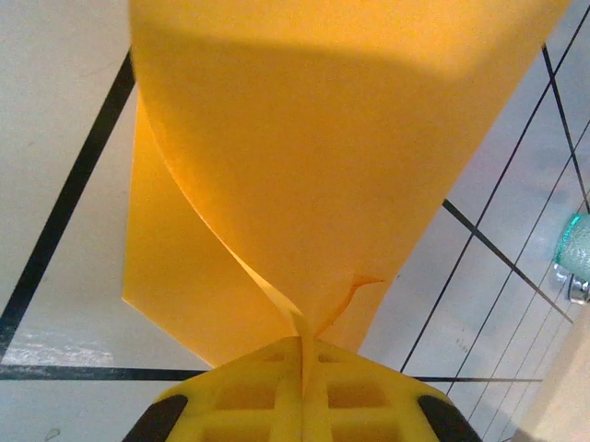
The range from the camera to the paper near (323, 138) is 11.5 centimetres.
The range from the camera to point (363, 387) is 7.1 centimetres.
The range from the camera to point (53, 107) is 7.2 centimetres.
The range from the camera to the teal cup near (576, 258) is 32.8 centimetres.
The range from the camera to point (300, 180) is 11.6 centimetres.
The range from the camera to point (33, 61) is 6.8 centimetres.
